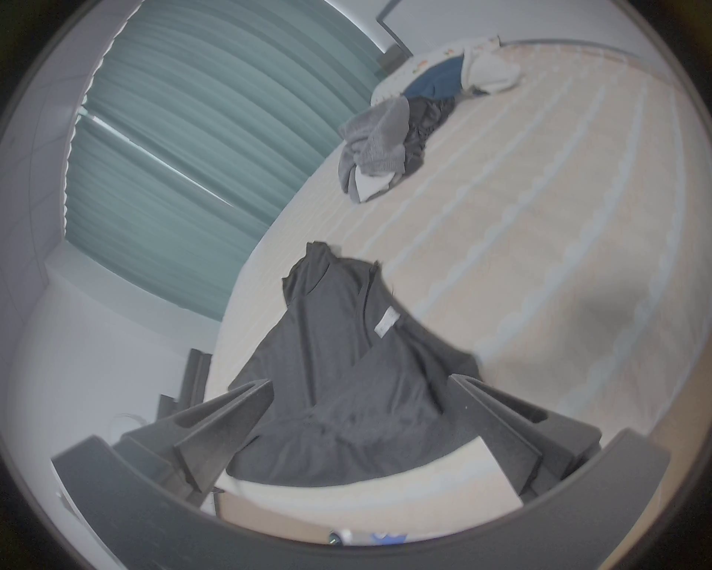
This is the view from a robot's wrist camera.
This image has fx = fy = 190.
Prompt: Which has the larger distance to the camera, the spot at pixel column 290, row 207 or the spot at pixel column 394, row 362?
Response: The spot at pixel column 290, row 207 sits farther back.

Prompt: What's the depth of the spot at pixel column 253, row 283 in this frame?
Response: Its depth is about 34.2 inches.

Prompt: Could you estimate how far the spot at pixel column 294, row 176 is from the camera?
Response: Close to 53.9 inches.

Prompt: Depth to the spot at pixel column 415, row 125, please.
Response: Somewhere near 13.0 inches.

